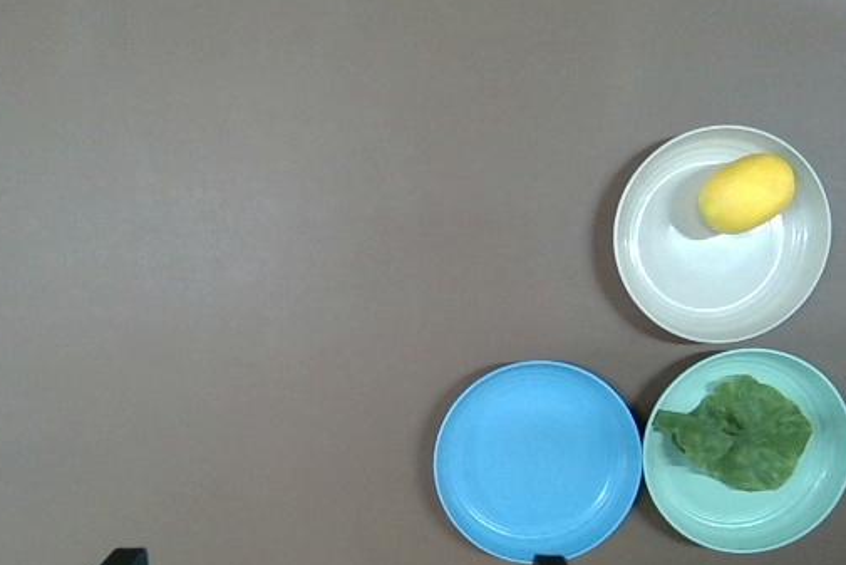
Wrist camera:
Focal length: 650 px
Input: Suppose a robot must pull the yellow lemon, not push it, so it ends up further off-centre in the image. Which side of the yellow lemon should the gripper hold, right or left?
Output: right
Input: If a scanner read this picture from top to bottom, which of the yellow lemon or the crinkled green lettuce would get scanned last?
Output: the crinkled green lettuce
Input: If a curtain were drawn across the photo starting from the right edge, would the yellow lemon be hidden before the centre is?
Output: yes
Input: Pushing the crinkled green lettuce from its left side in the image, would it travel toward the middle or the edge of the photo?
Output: the edge
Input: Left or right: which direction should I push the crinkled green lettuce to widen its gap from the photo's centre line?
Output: right
